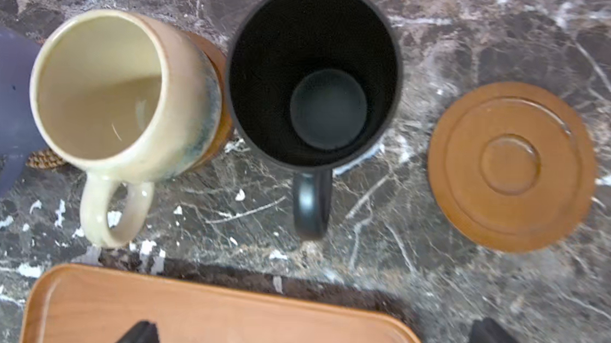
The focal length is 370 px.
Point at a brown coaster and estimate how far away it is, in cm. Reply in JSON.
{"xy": [512, 168], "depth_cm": 25.5}
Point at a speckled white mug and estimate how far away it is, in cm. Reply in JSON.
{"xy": [123, 80], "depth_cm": 28.0}
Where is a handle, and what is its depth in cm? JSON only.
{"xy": [102, 187], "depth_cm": 21.3}
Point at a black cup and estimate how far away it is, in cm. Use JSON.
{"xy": [316, 57], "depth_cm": 26.0}
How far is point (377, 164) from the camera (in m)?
0.276
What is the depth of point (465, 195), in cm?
25.5
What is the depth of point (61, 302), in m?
0.295
